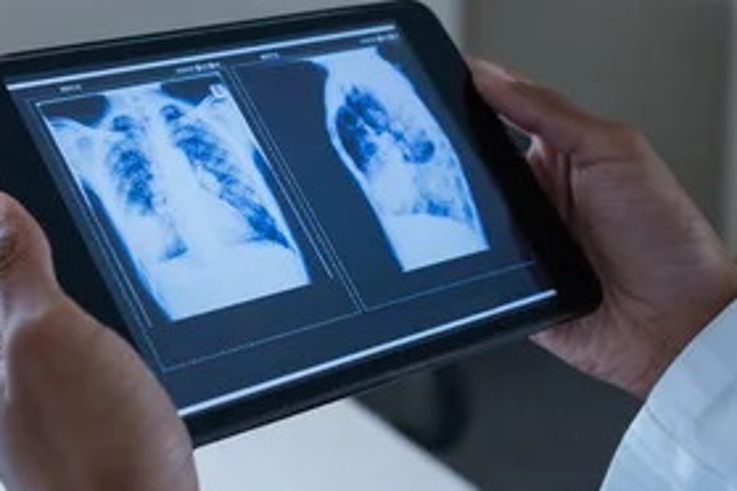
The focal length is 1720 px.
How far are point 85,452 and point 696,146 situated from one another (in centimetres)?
354

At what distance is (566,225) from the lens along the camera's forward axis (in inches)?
42.3

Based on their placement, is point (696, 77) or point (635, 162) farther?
point (696, 77)

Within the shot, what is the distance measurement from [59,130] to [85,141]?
2 cm

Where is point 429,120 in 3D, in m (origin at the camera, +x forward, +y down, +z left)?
(1.02, -0.07, -0.04)

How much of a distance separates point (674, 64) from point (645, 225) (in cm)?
306

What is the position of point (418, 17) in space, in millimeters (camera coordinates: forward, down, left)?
(1058, -141, -31)

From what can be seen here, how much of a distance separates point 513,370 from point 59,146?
2.93 metres

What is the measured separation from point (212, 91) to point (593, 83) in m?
3.12

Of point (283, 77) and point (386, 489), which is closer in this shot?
point (283, 77)

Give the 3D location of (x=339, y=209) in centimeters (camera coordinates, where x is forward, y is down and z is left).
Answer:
(95, -2, 2)

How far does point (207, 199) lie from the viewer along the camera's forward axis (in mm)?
909

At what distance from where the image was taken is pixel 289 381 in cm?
88

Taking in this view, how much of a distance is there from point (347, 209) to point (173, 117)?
11 centimetres

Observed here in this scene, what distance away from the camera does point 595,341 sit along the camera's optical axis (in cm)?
111

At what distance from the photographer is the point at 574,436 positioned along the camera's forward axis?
3.37 m

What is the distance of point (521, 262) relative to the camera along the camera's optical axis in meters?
1.02

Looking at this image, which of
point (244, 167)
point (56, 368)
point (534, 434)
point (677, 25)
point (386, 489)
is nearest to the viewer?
point (56, 368)

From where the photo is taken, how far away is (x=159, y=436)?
77 centimetres

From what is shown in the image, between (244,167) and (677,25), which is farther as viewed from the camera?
(677,25)

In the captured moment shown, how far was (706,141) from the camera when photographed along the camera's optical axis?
4167 millimetres

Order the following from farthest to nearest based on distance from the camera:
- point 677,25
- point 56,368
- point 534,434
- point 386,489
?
point 677,25, point 534,434, point 386,489, point 56,368

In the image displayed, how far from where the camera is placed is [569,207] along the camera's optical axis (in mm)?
1104
